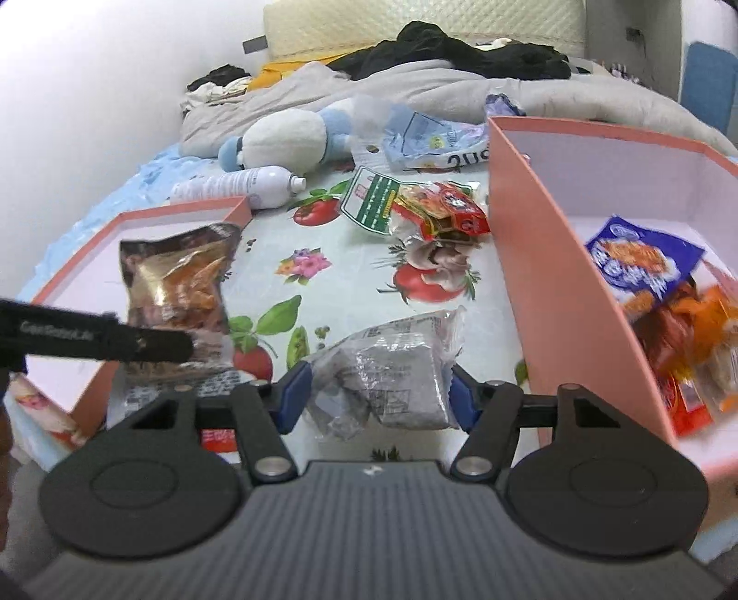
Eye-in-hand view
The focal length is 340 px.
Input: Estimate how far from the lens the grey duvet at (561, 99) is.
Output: ~54.6 cm
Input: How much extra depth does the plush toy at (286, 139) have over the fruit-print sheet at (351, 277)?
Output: ~11.6 cm
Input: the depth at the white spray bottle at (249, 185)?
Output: ~42.7 cm
